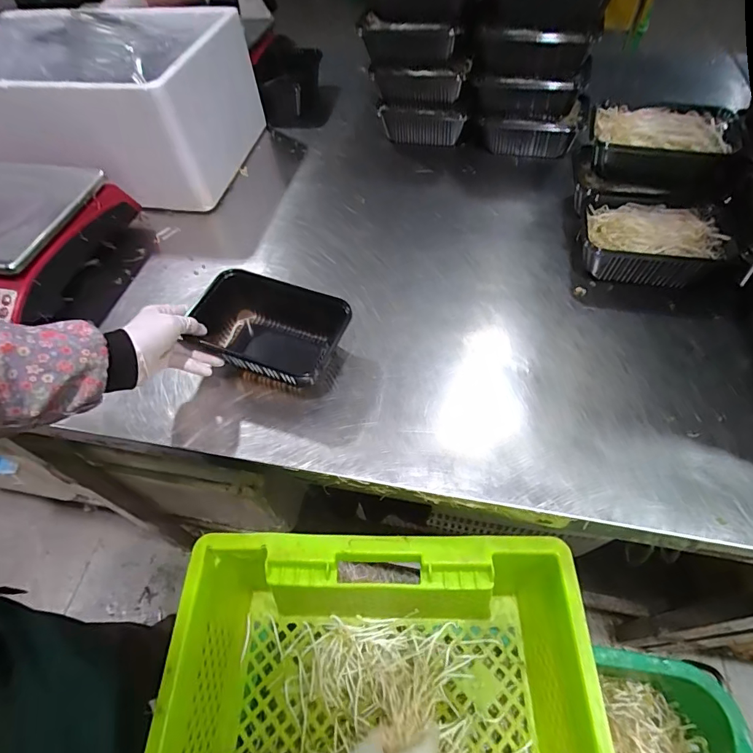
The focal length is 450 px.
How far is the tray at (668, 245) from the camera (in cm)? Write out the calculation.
Endpoints: (581, 236), (737, 252)
True size: about 21.4 cm
Size in the image = sqrt((737 - 581)^2 + (252 - 236)^2) = 157 px
Distance = focal length * true size / size in the image = 450 * 21.4 / 157 = 61.3 cm
